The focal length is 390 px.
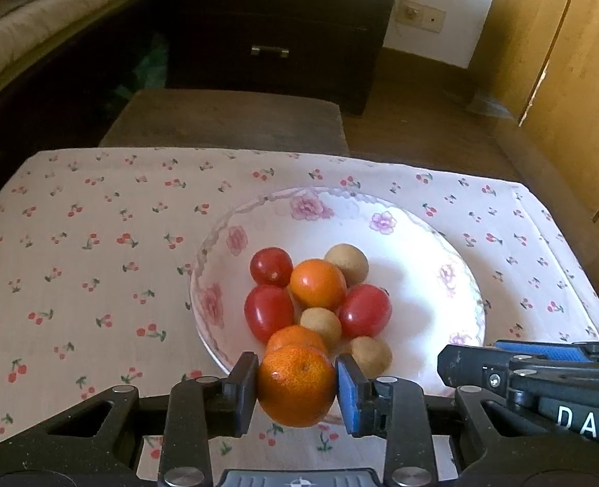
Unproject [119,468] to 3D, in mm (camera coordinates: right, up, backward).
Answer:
(-33, -40, -56)

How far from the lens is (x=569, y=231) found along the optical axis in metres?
0.776

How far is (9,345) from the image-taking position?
19.2 centimetres

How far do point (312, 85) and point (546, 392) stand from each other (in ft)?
3.258

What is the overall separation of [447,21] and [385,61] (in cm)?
28.7

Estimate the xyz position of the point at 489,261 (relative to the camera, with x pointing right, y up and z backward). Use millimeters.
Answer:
(168, -14, -314)

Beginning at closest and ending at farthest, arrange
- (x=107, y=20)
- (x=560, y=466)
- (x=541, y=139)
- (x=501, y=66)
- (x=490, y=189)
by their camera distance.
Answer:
(x=560, y=466) < (x=490, y=189) < (x=107, y=20) < (x=541, y=139) < (x=501, y=66)

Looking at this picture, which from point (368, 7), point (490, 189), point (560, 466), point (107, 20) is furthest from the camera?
point (368, 7)

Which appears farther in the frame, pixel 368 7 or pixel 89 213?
pixel 368 7

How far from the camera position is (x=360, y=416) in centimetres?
9.8

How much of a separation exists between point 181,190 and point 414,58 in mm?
1224

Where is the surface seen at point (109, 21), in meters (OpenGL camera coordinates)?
(-0.327, 0.393, -0.534)

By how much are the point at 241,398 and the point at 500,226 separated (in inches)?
13.10

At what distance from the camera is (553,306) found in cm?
28.6

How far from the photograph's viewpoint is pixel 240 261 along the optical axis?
257mm

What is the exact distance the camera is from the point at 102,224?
0.283 m

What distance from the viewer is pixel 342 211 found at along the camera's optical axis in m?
0.298

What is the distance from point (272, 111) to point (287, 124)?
37 millimetres

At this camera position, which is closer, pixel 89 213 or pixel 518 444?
pixel 518 444

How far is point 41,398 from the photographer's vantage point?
0.175 m

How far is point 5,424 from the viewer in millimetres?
157

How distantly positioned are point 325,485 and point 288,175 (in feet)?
1.027

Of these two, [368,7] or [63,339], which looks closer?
[63,339]
